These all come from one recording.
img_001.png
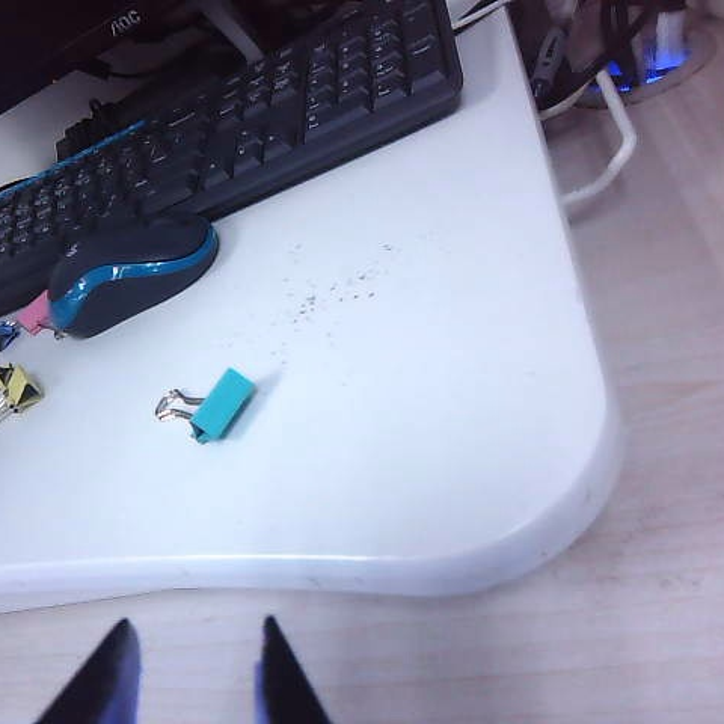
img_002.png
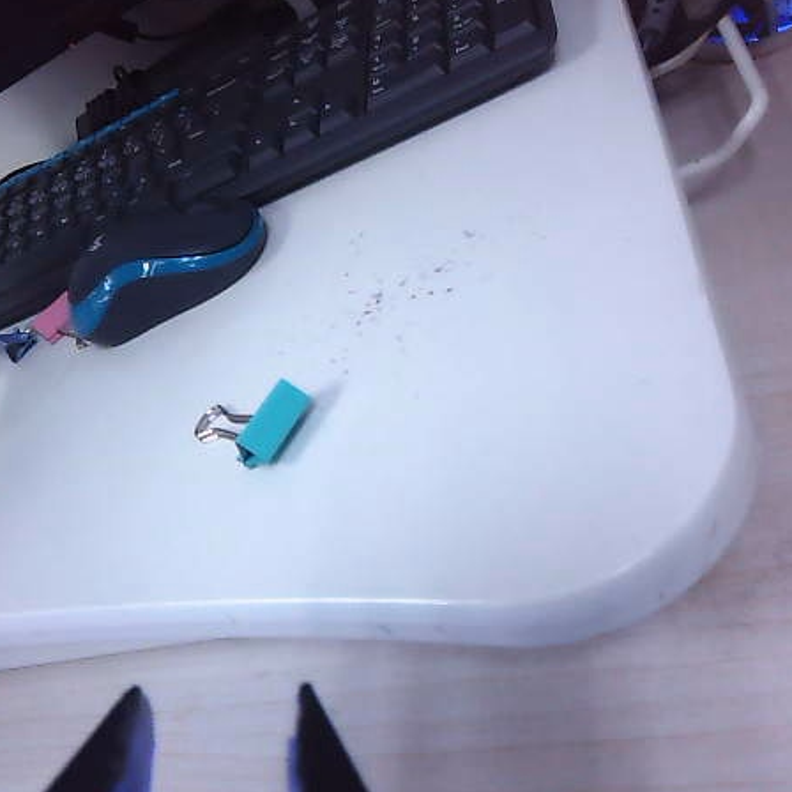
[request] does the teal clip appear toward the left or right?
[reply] left
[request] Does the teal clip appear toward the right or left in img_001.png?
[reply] left
